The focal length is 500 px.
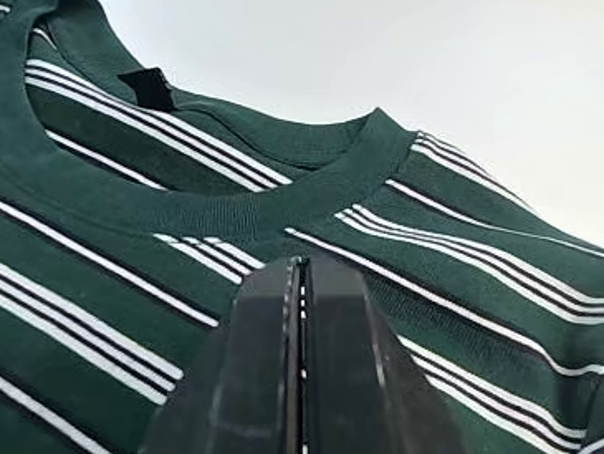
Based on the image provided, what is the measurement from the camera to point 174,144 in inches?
6.66

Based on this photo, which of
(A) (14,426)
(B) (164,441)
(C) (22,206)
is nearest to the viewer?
(B) (164,441)

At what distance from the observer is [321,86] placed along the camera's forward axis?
21.8cm

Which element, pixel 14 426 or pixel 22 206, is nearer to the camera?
pixel 14 426

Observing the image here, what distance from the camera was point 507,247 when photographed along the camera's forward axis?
15.2 cm

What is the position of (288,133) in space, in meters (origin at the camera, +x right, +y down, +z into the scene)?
(-0.005, -0.033, 0.182)

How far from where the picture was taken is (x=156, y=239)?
0.485 ft

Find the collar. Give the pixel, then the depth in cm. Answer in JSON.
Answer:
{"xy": [166, 198], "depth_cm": 15.7}

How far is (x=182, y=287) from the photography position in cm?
13.9

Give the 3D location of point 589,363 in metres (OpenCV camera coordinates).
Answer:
(0.074, 0.035, 0.129)

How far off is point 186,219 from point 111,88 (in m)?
0.066

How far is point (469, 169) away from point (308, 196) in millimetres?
57

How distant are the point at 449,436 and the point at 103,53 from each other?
0.191m

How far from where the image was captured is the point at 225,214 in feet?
0.511

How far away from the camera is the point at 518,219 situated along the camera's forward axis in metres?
0.164

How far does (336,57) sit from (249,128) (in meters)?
0.077

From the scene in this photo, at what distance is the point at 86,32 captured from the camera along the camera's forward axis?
0.673 ft

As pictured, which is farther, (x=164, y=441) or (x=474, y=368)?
(x=474, y=368)
